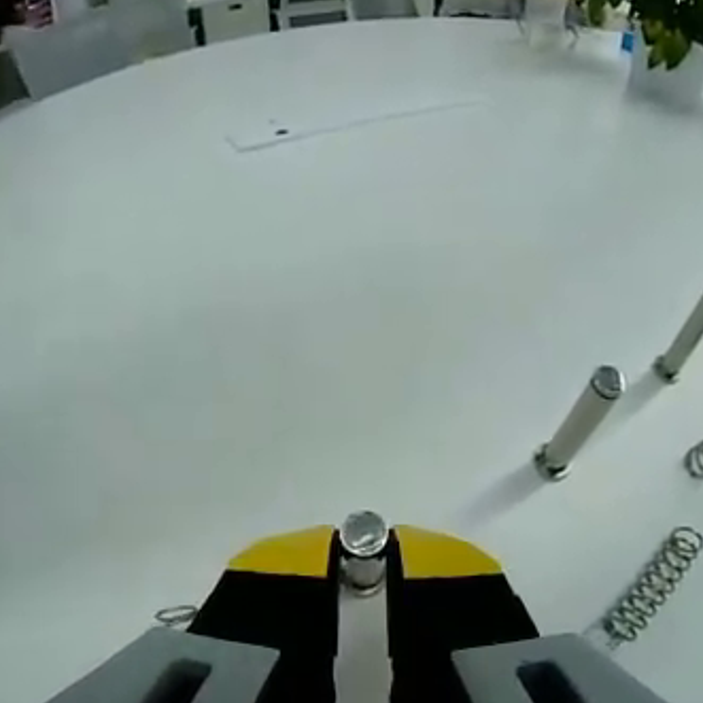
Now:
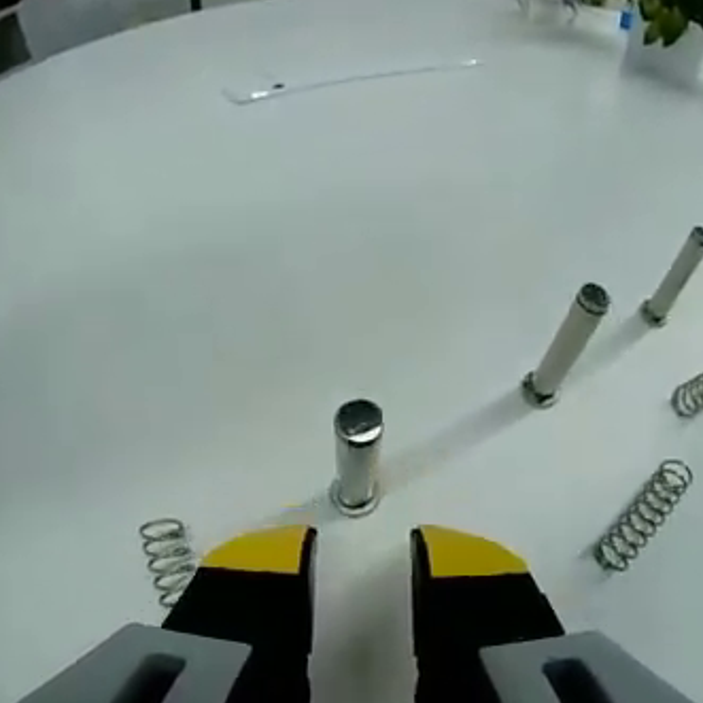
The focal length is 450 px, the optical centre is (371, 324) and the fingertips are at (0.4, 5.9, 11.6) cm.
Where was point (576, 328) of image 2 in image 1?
[590, 409]
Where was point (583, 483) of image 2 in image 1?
[594, 556]
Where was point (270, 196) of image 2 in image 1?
[275, 256]
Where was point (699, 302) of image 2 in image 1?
out of view
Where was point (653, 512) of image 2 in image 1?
[663, 582]
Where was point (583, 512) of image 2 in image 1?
[593, 586]
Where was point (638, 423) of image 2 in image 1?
[650, 489]
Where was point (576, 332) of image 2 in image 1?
[590, 412]
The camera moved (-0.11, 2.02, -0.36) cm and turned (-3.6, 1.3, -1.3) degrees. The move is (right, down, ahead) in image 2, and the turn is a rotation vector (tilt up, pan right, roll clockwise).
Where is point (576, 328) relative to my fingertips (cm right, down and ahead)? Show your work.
Same point in image 1: (590, 409)
Lens distortion: too large to triangulate
Depth ≈ 13.9 cm
Right of the camera ≈ 6.8 cm
Down from the camera ≈ 0.1 cm
Offset = (right, down, depth) - fingertips = (6.8, 0.1, 13.9) - (0.4, 5.9, 11.6) = (6.4, -5.8, 2.3) cm
Would closing now pinch that exact spot? no
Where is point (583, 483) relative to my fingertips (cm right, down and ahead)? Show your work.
Same point in image 1: (594, 556)
Lens distortion: too large to triangulate
Depth ≈ 15.1 cm
Right of the camera ≈ 8.1 cm
Down from the camera ≈ 6.1 cm
Offset = (right, down, depth) - fingertips = (8.1, 6.1, 15.1) - (0.4, 5.9, 11.6) = (7.7, 0.2, 3.5) cm
Would closing now pinch that exact spot? no
